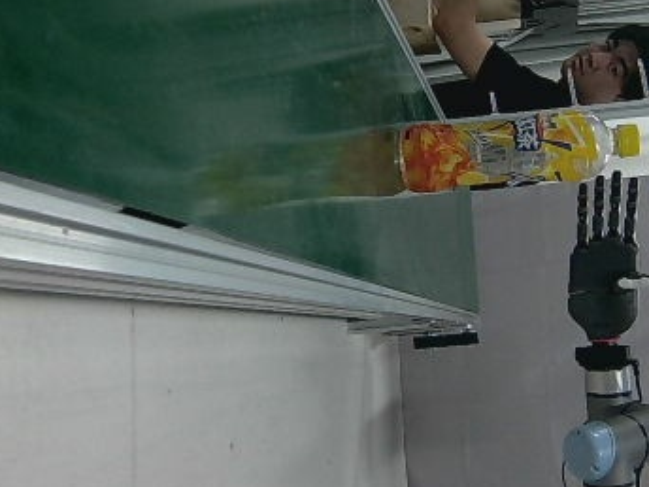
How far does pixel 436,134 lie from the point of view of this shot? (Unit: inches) 31.3 in
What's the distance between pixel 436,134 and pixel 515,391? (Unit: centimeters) 108.5 cm
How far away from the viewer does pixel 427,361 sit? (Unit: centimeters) 181.9 cm
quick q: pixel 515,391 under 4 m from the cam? yes
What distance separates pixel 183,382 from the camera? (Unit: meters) 0.803 m
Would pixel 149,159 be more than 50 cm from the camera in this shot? no
